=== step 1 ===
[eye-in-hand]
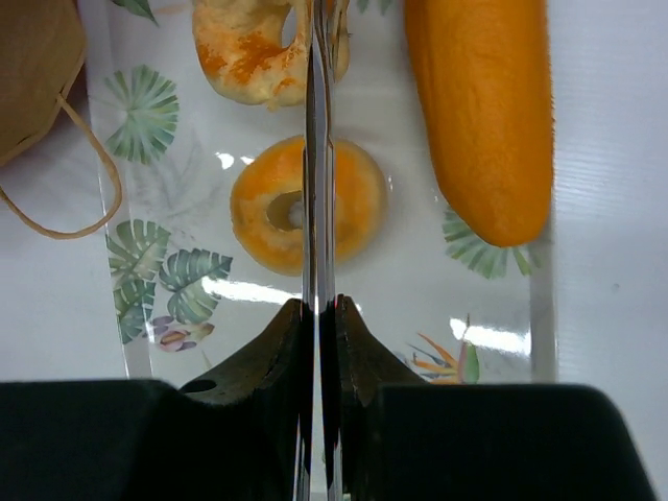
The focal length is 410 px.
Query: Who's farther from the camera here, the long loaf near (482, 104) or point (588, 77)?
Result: Point (588, 77)
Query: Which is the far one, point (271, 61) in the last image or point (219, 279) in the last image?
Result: Point (219, 279) in the last image
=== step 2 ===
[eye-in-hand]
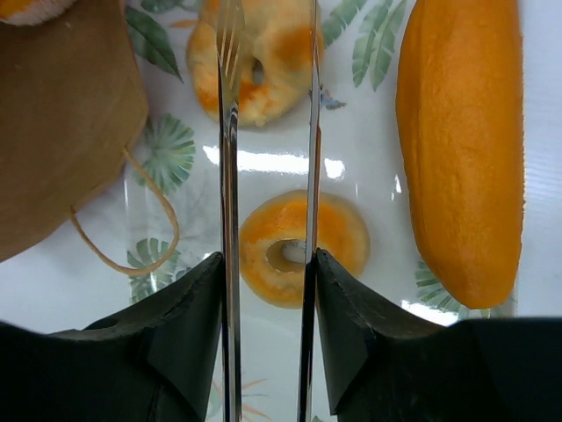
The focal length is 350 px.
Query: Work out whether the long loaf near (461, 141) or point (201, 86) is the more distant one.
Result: Point (201, 86)
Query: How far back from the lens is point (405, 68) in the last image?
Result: 21.2 cm
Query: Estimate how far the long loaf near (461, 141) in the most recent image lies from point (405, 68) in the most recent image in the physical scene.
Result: 5.8 cm
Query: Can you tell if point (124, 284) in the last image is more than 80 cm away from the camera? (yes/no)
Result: No
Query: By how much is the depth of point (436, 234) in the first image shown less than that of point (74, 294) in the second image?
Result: 8.2 cm
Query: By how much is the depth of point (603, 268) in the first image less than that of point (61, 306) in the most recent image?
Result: 10.0 cm
